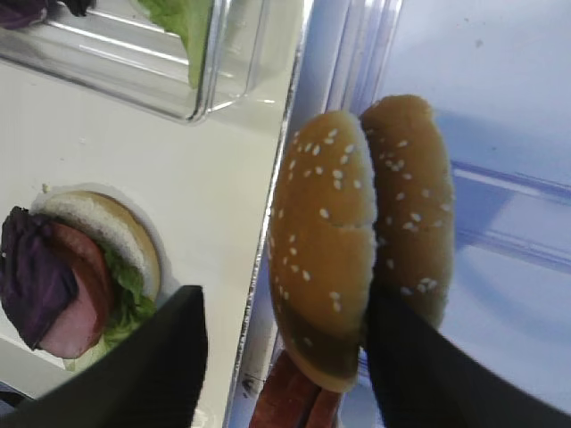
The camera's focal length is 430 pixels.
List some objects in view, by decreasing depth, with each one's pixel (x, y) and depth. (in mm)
1. green lettuce leaf: [133, 308], 249 mm
2. clear plastic container: [115, 51], 228 mm
3. purple cabbage leaf: [37, 285], 226 mm
4. green lettuce leaf: [189, 20], 188 mm
5. red sausage: [286, 399], 181 mm
6. clear plastic container: [493, 74], 176 mm

